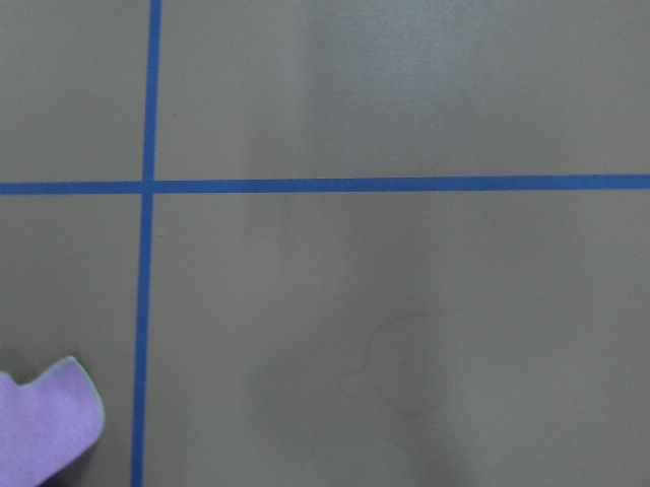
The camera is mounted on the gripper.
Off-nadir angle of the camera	10°
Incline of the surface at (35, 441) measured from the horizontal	49°
